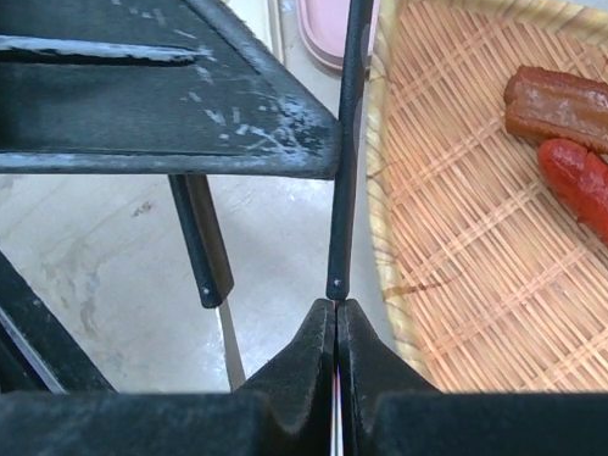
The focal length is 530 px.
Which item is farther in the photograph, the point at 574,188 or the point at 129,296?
the point at 129,296

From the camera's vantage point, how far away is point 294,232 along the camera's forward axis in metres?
0.31

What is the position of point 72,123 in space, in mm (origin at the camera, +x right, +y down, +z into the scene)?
(-49, -22, 116)

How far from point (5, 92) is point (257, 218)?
21.3 centimetres

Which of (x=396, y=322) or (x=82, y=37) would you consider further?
(x=396, y=322)

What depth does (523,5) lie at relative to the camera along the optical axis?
0.25m

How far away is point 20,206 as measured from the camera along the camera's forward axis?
0.38 m

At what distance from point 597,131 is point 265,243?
0.618 ft

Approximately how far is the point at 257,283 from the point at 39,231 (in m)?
0.17

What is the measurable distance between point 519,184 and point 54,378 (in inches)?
12.14

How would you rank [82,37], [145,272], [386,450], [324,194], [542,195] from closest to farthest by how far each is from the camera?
[386,450]
[82,37]
[542,195]
[324,194]
[145,272]

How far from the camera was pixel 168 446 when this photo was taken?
1.30 inches

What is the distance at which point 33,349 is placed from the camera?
0.36 metres

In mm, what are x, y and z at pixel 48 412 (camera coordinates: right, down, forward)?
(-16, 12, 35)

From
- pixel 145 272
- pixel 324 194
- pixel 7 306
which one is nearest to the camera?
pixel 324 194

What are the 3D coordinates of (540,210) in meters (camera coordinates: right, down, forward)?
(0.123, -0.009, 0.266)

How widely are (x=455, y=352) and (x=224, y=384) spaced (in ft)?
0.45

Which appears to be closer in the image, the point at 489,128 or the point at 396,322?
the point at 396,322

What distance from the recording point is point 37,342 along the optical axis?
358 mm

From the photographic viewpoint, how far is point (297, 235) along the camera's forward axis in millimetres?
313

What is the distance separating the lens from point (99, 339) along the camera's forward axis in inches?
13.50

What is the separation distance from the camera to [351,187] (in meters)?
0.13

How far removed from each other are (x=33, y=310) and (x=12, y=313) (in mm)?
18
